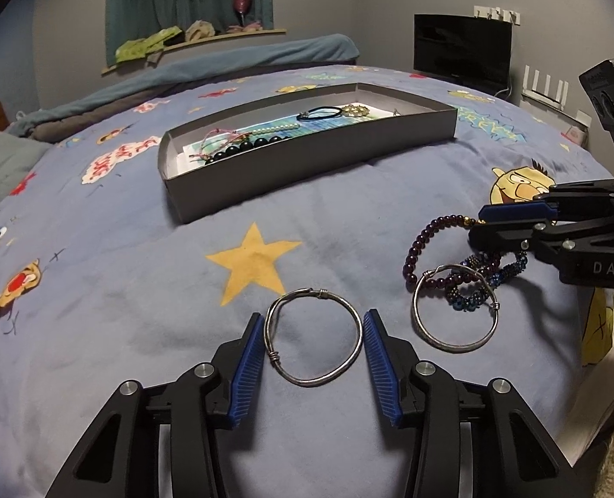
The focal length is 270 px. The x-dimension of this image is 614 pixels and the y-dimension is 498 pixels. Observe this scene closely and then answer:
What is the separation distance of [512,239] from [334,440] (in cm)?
13.4

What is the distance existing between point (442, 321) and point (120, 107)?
124.4 cm

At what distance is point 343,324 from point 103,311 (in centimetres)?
12.9

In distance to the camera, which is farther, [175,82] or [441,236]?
[175,82]

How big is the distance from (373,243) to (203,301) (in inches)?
3.75

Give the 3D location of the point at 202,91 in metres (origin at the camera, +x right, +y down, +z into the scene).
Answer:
(-0.381, -0.572, 0.787)

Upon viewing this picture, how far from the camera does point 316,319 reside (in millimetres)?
121

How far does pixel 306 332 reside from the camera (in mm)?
117

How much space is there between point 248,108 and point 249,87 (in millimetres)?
473

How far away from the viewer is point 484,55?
36.22 inches

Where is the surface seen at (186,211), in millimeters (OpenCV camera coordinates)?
(-81, -26, 165)

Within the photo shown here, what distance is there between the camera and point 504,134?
30.0 centimetres

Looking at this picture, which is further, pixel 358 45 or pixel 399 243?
pixel 358 45

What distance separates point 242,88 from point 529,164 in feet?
2.52

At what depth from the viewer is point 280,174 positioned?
183 mm

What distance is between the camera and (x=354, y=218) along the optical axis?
0.517 ft

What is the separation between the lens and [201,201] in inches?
6.57

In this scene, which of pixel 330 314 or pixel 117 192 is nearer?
pixel 330 314

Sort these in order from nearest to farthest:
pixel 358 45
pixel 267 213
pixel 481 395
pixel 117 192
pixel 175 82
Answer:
pixel 481 395 < pixel 267 213 < pixel 117 192 < pixel 175 82 < pixel 358 45

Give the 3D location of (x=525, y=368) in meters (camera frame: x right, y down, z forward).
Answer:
(0.109, 0.060, 0.089)

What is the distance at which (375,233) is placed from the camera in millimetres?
149

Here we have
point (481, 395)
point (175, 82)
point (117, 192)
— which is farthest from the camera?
point (175, 82)

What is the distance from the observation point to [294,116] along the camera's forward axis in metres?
0.34
